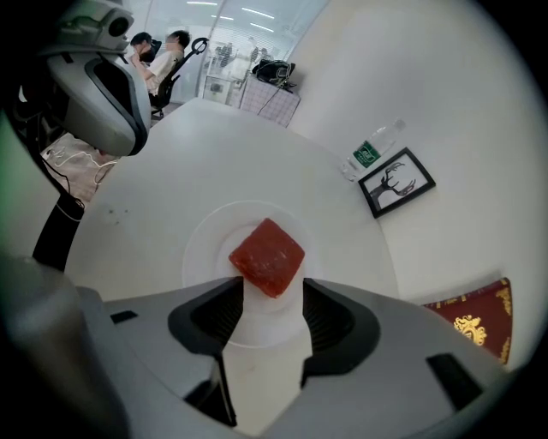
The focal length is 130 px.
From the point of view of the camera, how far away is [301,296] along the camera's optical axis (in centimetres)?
13.0

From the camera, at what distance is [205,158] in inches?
6.64

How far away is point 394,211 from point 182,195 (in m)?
0.489

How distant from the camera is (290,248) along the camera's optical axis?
0.133 metres

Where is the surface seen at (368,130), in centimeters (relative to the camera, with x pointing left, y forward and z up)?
(-38.5, 40.5, 35.1)

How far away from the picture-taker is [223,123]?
0.234m

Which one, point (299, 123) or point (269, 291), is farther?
point (299, 123)

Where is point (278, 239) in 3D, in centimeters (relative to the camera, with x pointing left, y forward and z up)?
(-0.4, 13.2, -2.4)

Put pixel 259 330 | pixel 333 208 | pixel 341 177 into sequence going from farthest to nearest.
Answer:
pixel 341 177 > pixel 333 208 > pixel 259 330

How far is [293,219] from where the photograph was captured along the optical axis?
0.175 meters

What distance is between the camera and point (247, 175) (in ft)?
0.617

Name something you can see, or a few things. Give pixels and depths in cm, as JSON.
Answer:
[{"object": "round white plate", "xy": [202, 257], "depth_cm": 10.4}]

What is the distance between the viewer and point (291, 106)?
47.28 inches

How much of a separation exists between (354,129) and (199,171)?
2.177 ft

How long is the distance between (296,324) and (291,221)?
0.123m

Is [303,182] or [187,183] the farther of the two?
[303,182]

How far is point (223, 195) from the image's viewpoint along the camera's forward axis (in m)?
0.154

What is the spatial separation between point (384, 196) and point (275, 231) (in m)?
0.387
